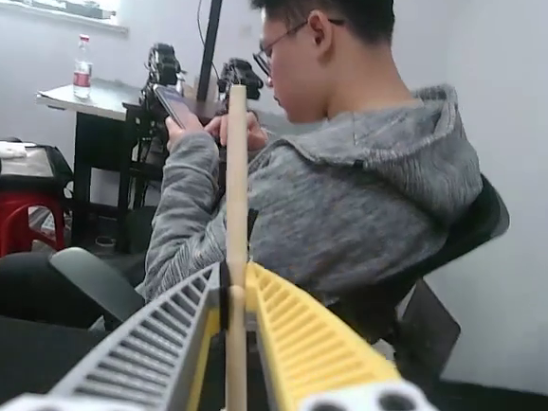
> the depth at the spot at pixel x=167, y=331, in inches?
It's roughly 3.8 inches from the lens.
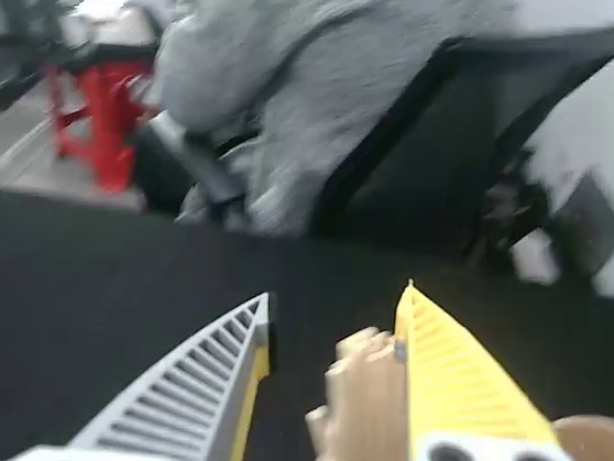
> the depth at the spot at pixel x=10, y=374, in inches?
It's roughly 15.0 inches from the lens.
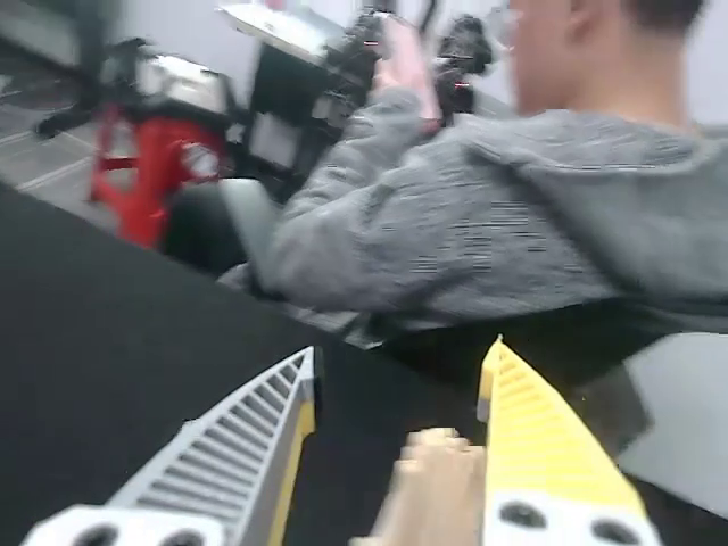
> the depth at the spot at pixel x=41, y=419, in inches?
It's roughly 13.3 inches from the lens.
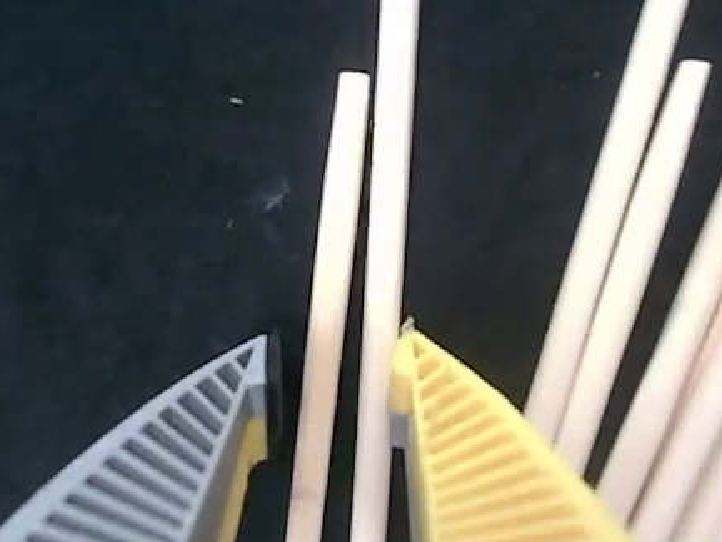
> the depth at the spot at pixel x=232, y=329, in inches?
It's roughly 5.2 inches from the lens.
